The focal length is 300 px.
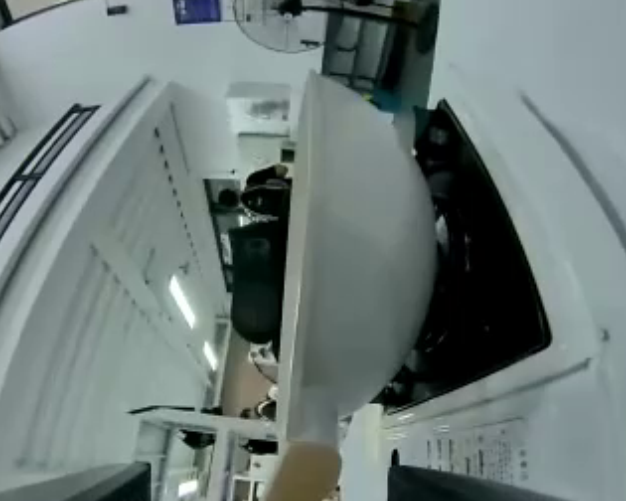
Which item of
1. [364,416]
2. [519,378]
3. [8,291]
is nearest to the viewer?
[519,378]

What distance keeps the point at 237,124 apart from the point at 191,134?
30.30 inches

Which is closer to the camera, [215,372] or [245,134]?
[245,134]

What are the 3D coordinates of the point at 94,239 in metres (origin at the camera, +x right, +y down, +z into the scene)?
(-1.821, -0.172, 2.186)

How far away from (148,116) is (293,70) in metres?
1.55

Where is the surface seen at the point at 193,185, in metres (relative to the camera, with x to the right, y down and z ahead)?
(-1.691, -0.986, 4.218)

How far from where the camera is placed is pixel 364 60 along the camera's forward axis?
2.98 meters

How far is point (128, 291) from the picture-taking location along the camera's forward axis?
2860 mm

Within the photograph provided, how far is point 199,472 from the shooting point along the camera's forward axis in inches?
160.05

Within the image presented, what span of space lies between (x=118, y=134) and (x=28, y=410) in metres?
2.36

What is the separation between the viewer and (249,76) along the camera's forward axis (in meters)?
3.17

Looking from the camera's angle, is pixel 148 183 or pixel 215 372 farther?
pixel 215 372

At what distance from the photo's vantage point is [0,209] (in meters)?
2.01

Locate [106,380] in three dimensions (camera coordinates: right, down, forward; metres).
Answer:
(-2.044, 1.216, 2.356)

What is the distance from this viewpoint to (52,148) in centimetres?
257.3

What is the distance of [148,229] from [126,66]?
6.342 feet

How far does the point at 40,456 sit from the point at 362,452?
2431 mm

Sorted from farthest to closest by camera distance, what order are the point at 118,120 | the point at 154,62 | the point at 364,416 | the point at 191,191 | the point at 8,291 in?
1. the point at 191,191
2. the point at 154,62
3. the point at 118,120
4. the point at 8,291
5. the point at 364,416

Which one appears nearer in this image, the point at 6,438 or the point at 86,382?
the point at 6,438

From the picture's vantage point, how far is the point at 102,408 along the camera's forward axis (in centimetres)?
221.8

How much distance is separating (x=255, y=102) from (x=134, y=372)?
333.2cm

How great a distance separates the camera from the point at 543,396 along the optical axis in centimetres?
10.8

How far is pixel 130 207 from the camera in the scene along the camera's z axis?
9.696 feet
